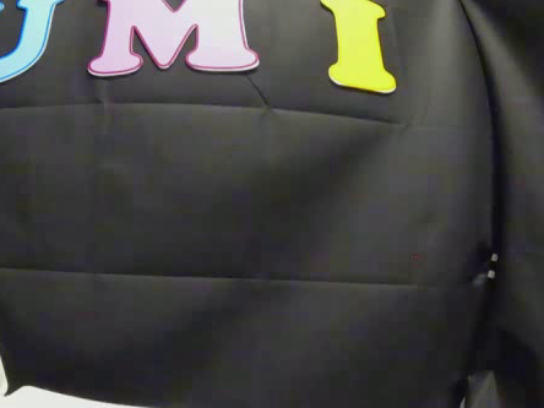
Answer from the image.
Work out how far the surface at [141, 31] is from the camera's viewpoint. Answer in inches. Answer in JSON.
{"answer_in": 30.9}
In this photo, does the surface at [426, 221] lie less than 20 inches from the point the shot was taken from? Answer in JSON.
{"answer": false}
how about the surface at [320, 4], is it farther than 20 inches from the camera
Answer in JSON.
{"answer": true}
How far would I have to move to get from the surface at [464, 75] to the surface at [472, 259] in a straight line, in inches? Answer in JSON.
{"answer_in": 20.1}
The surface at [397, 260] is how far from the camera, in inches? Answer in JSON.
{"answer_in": 31.7}
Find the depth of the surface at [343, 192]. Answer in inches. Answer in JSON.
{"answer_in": 31.7}
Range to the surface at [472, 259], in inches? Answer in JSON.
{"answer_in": 32.7}
